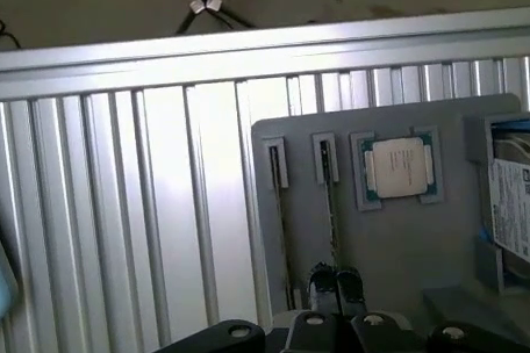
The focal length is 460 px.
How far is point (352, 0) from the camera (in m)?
1.200
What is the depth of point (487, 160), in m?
0.313
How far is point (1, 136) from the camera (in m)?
0.346
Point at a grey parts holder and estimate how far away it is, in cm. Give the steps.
Pixel: (410, 246)
Edges: (260, 229), (480, 206)
Span in pixels = √((480 − 260)² + (229 − 206)²) = 221 px
Real span ≈ 16.9 cm
Depth = focal length × real span ÷ span in pixels = 460 × 16.9 ÷ 221 = 35.2 cm
